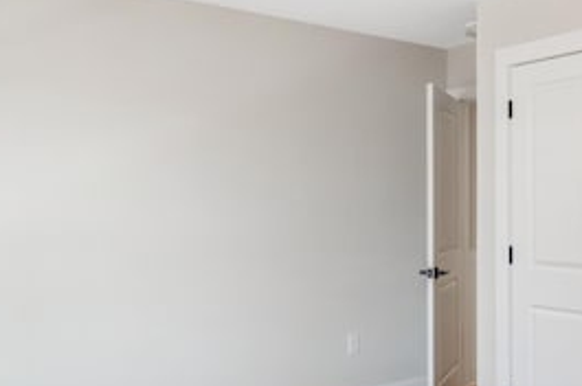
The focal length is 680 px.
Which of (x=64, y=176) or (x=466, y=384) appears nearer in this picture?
(x=64, y=176)

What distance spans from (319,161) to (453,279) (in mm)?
1153

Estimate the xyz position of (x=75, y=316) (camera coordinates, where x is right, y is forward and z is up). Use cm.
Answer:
(-102, 364, -62)

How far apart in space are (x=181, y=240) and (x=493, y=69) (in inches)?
75.5

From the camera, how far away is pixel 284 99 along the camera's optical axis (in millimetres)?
4228

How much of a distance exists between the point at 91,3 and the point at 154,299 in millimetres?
1539

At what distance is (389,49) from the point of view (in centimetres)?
464

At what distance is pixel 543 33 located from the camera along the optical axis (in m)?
3.20

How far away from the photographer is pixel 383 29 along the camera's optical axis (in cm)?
441

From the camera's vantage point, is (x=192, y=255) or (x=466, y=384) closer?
(x=192, y=255)

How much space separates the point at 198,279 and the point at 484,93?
6.14 feet

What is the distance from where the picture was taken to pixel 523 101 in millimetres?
3296

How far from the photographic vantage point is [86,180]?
3.68 m

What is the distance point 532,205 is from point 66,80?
2371mm

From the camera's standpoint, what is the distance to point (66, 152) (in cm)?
364

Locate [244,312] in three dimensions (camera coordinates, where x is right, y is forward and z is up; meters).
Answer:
(-0.24, 4.08, -0.70)

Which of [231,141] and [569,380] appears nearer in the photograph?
[569,380]

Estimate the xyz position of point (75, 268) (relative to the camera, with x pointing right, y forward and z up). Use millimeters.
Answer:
(-1018, 3644, -377)

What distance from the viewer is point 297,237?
427cm

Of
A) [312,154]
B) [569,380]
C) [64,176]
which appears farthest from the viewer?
[312,154]

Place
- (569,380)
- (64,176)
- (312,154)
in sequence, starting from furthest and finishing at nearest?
(312,154) → (64,176) → (569,380)

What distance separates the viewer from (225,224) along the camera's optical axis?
4042 millimetres

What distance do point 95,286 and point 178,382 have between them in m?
0.70
